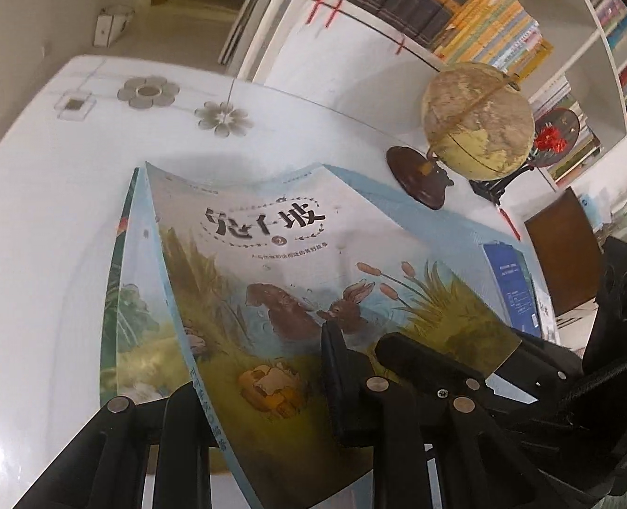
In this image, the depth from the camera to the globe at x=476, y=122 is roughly 11.4 inches.
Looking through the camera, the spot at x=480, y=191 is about 24.7 inches away.
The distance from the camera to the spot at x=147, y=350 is 5.7 inches.
